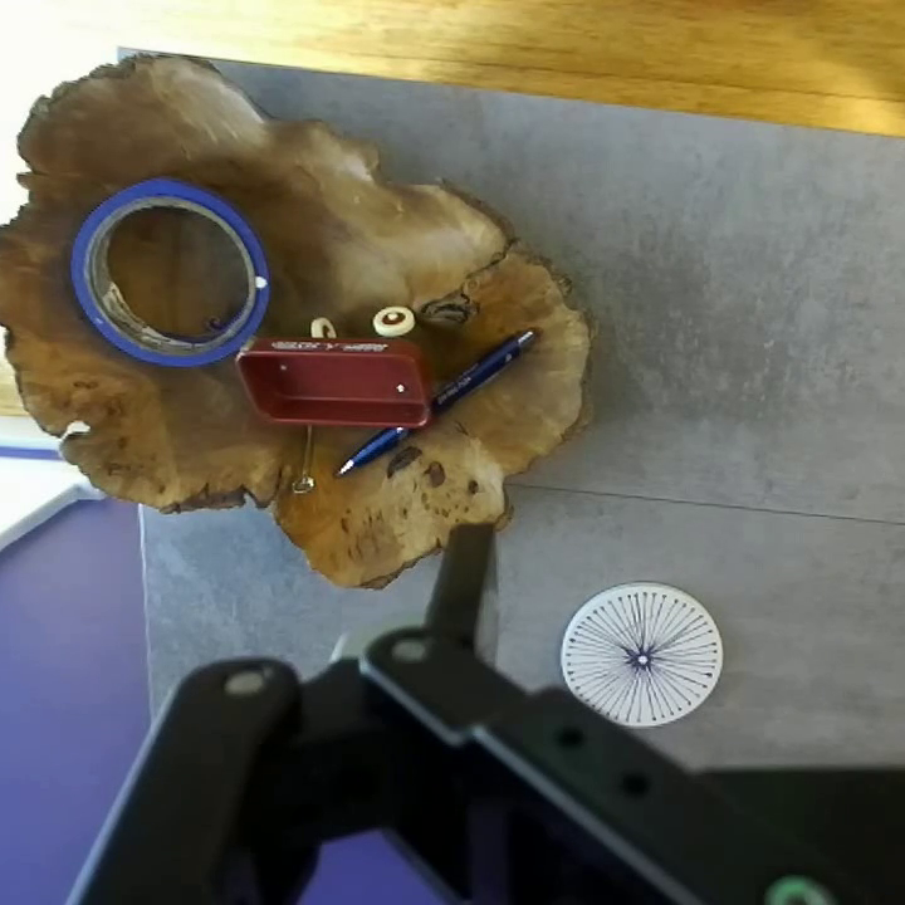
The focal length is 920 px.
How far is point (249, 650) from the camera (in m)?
0.62
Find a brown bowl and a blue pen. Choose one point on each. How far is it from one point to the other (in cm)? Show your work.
Brown bowl: at (136, 421), depth ≈ 50.6 cm
Blue pen: at (494, 362), depth ≈ 49.7 cm
Offset across the image ≈ 20.0 cm
Depth offset = 50.6 - 49.7 = 0.9 cm
Straight-line distance = √(offset across the image² + depth offset²) = √(20.0² + 0.9²) = 20.0 cm
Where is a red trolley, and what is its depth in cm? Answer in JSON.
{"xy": [337, 383], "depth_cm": 48.8}
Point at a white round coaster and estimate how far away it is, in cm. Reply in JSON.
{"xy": [642, 654], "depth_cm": 60.9}
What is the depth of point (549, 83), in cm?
123.8
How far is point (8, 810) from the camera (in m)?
0.57
